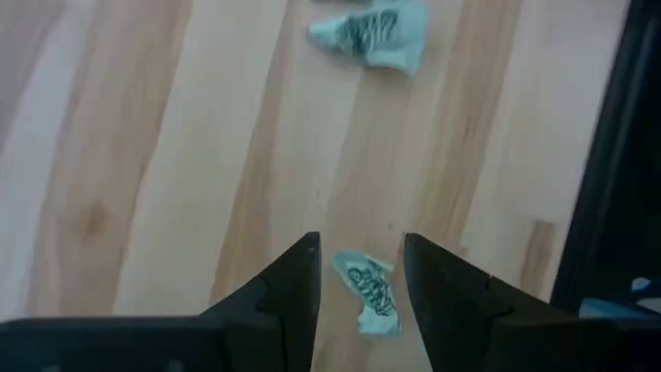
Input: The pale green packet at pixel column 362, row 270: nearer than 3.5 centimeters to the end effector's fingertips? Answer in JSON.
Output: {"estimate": false}
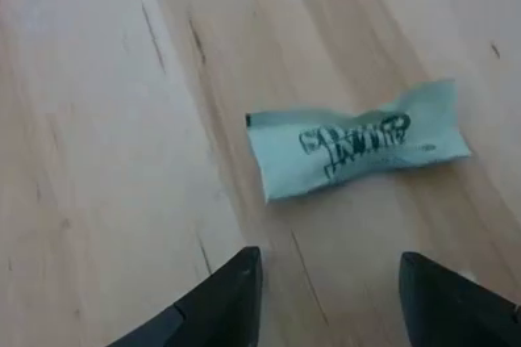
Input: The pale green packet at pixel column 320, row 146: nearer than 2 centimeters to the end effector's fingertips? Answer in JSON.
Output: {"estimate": false}
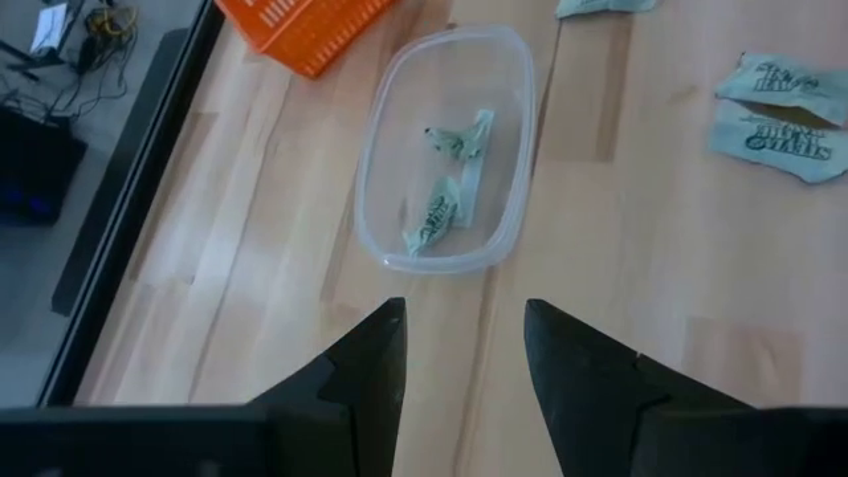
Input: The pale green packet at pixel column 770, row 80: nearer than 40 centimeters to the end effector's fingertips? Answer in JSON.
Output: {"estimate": true}
